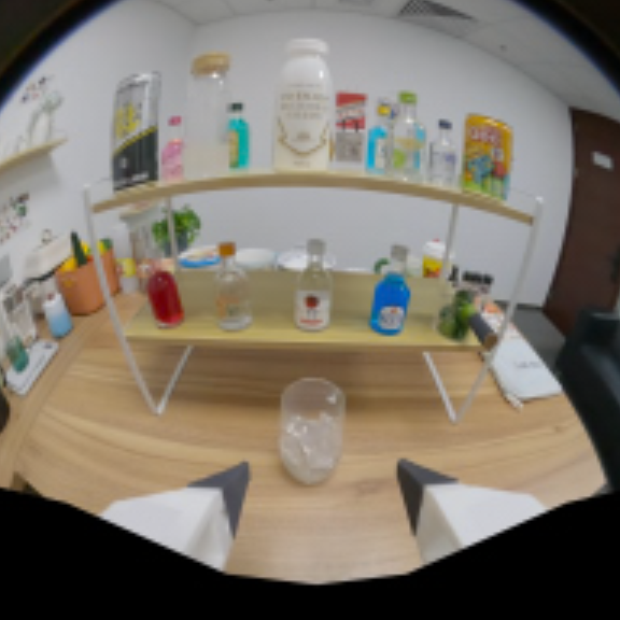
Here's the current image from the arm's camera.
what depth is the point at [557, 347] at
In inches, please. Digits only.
69.8
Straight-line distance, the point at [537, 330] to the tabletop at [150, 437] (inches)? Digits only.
113.6
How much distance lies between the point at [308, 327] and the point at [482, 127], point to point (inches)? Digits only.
11.4
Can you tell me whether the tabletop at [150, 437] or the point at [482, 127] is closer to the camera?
point at [482, 127]
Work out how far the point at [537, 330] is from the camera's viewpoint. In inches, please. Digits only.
78.4
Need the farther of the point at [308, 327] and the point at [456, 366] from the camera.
point at [456, 366]
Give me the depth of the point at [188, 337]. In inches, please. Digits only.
11.8
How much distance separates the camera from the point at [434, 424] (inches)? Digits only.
15.0
